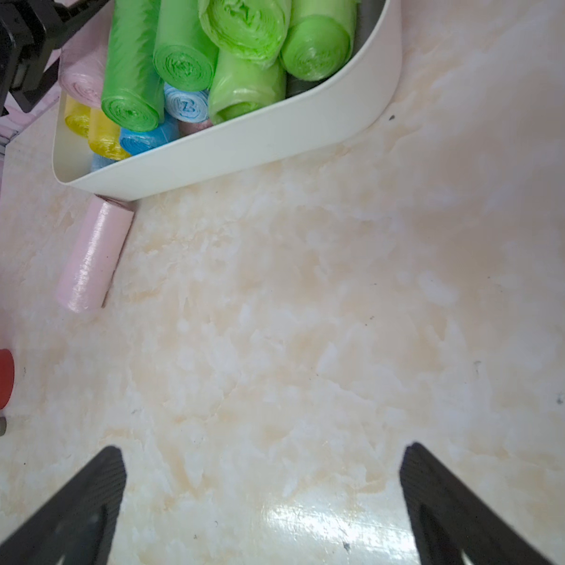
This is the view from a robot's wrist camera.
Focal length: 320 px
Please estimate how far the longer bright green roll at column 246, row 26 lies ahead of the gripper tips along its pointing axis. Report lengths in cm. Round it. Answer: 17 cm or so.
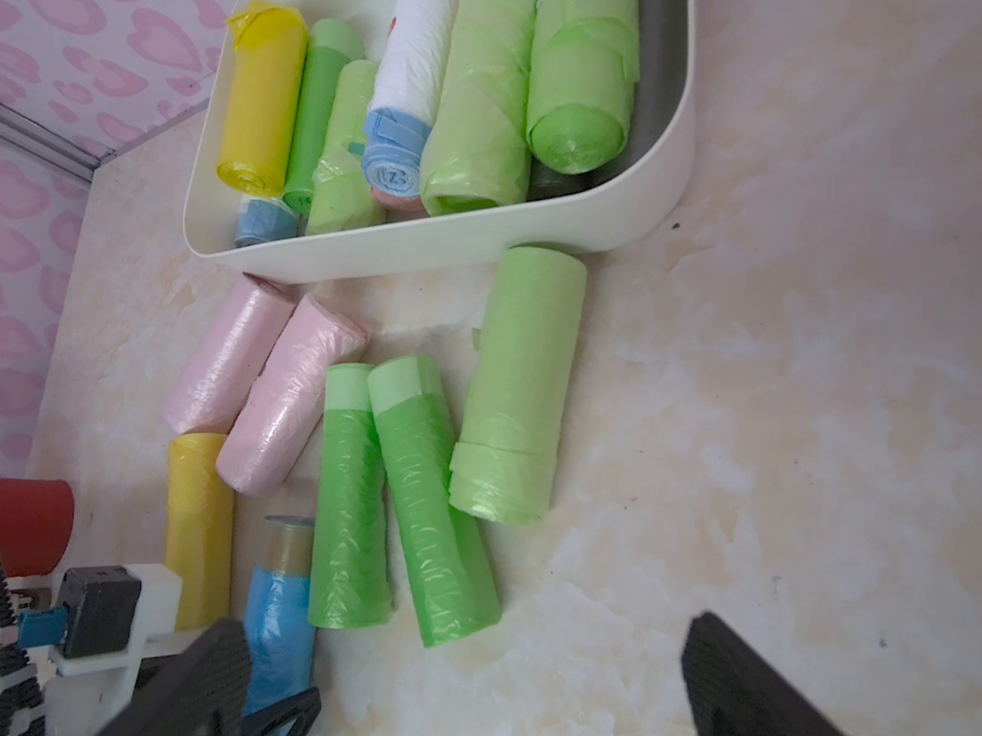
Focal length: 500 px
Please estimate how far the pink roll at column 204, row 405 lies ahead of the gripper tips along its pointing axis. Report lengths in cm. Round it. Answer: 26 cm or so.
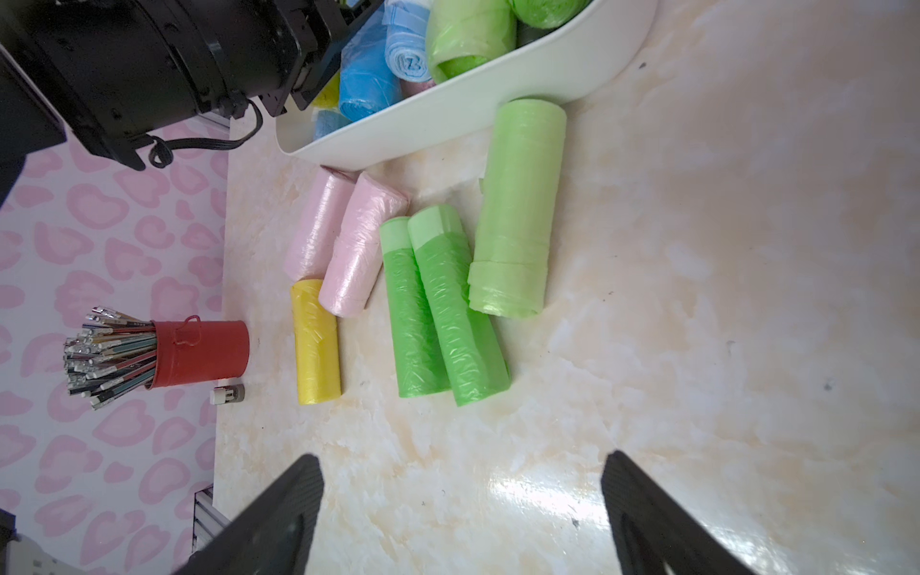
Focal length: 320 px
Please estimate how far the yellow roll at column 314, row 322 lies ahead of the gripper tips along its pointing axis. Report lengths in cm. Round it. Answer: 24 cm or so.
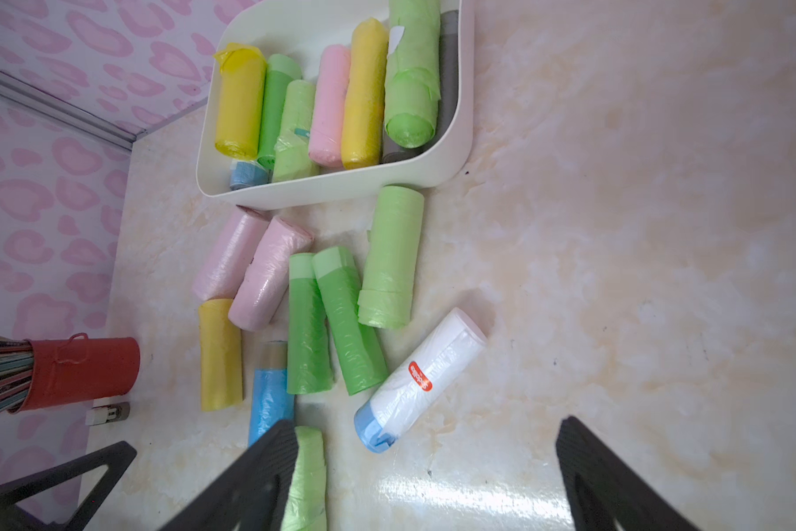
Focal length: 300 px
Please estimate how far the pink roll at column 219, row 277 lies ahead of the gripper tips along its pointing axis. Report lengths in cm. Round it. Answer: 28 cm or so.
